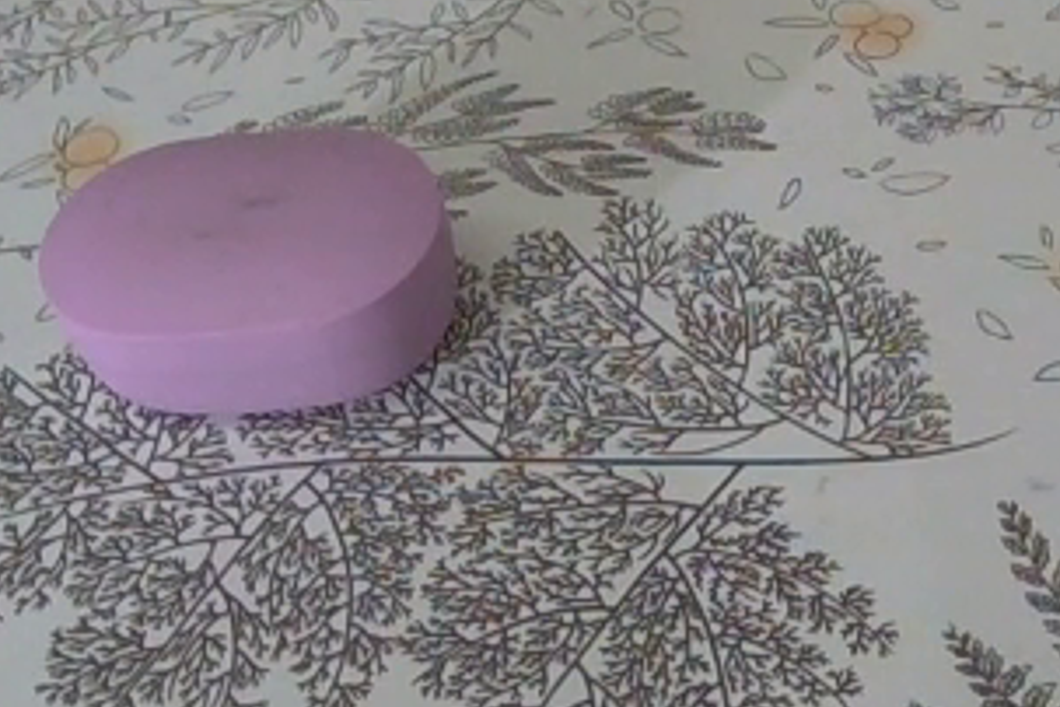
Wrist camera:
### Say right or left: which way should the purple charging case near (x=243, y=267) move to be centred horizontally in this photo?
Right

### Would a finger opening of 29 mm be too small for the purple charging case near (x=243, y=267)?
Yes

